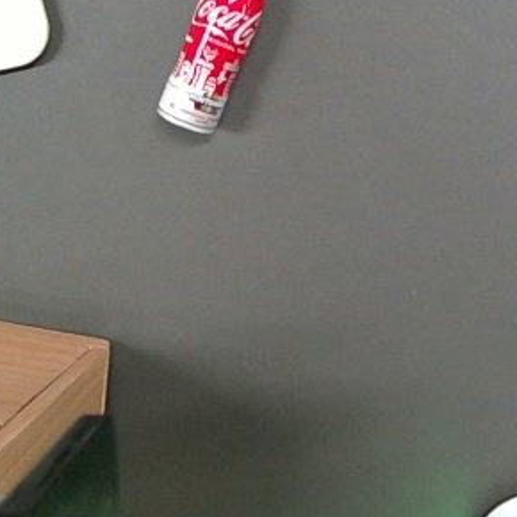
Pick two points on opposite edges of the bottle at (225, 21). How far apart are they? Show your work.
Real span ≈ 5.1 cm
Opposite edges: (195, 9), (254, 33)
Span in the image = √((254 − 195)² + (33 − 9)²) = 64 px
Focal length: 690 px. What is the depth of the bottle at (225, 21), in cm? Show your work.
Depth = focal length × real span ÷ span in the image = 690 × 5.1 ÷ 64 = 55.0 cm
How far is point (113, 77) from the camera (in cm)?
62.1
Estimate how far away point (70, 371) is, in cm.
60.2
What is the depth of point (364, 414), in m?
0.673
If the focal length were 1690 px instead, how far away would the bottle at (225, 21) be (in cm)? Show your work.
Depth = focal length × real span ÷ span in the image = 1690 × 5.1 ÷ 64 = 134.7 cm
